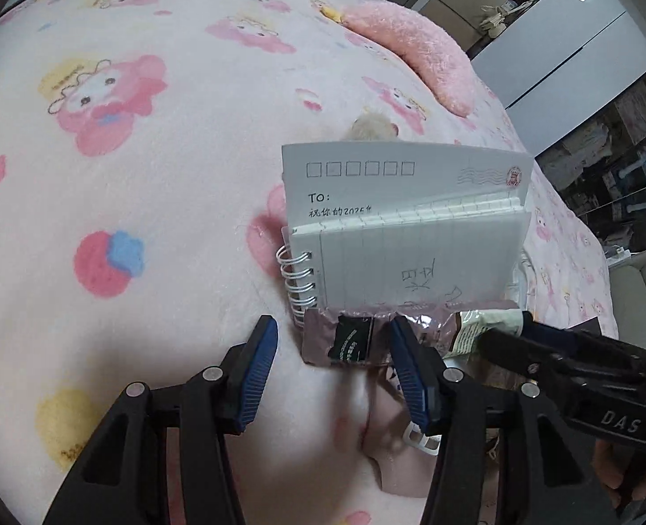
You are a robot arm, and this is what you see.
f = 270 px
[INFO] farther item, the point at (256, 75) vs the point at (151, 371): point at (256, 75)
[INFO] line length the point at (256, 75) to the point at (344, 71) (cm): 12.0
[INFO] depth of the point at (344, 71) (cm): 23.3
